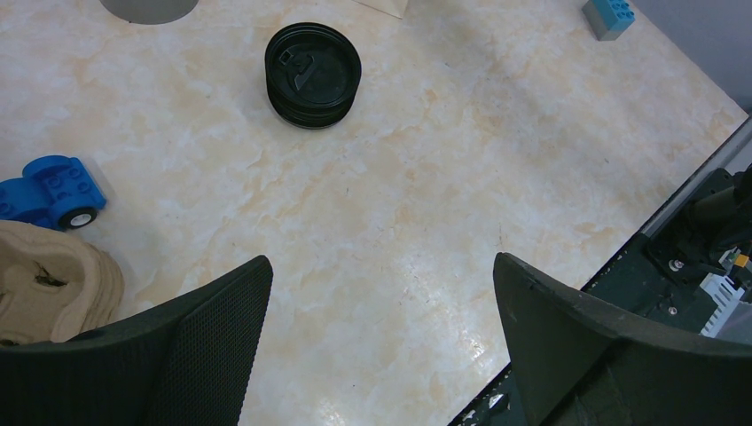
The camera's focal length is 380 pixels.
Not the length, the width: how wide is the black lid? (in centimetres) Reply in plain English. Somewhere near 9.0cm.
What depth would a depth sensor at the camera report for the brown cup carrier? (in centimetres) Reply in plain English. That's 27.6cm.
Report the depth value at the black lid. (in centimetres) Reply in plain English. Depth: 38.0cm.
